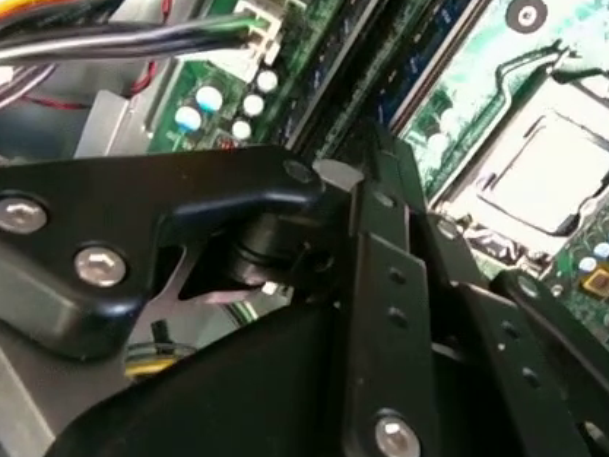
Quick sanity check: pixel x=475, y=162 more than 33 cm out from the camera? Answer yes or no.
No.
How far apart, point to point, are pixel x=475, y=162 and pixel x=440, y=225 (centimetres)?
Around 5.8 cm, point to point.
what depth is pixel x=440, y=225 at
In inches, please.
Roughly 5.3 in.
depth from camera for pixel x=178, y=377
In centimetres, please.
Approximately 7.1 cm.
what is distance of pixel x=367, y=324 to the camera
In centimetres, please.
Looks like 8.2 cm.
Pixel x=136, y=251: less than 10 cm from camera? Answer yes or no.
Yes.
